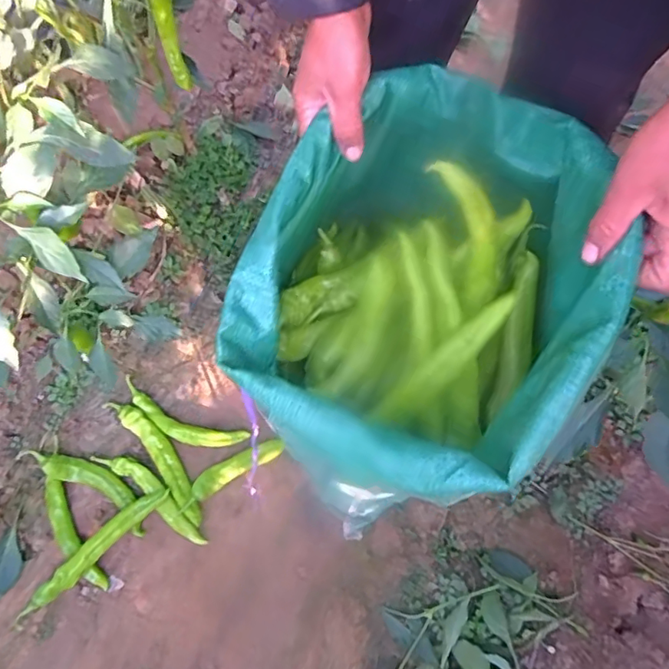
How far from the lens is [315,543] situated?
90.4 cm

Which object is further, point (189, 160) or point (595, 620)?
point (189, 160)

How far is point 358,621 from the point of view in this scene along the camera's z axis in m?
0.834

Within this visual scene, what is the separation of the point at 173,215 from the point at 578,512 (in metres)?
0.938

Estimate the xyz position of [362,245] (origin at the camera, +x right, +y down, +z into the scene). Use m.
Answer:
(0.038, -0.121, 0.726)

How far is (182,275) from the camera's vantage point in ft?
3.533

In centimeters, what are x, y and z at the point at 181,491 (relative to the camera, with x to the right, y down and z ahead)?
(-25.7, 26.4, 90.1)

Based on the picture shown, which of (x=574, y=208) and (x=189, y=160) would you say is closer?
(x=574, y=208)

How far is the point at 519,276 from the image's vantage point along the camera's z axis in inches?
21.85

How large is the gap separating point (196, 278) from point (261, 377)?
0.679 meters

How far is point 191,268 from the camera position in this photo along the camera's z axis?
108.2cm

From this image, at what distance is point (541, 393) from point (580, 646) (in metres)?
0.549

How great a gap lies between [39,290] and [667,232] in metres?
0.629

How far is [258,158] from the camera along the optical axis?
118.0 centimetres

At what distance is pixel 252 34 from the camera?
50.10 inches

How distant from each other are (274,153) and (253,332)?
815 mm

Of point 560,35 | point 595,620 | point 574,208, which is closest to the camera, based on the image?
point 574,208

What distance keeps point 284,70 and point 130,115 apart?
1.250 ft

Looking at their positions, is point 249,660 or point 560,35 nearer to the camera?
point 560,35

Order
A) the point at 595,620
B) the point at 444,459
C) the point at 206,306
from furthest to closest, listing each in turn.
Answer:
the point at 206,306, the point at 595,620, the point at 444,459

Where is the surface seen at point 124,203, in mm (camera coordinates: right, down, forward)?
(-429, -268, 1096)

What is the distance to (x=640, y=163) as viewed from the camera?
1.249 feet

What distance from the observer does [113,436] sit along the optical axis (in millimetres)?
965
